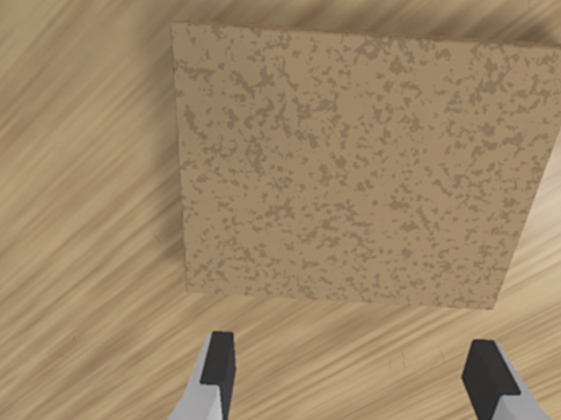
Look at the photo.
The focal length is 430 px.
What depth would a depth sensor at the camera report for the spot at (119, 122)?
8.5 inches or so.
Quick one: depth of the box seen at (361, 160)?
The depth is 7.8 inches.
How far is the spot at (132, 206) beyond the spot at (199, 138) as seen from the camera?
Roughly 1.7 inches.
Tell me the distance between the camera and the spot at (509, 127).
7.4 inches or so.
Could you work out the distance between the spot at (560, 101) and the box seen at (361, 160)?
About 3.5 inches, straight-line.
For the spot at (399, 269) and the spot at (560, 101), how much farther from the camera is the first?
The spot at (399, 269) is 1.7 inches farther back.
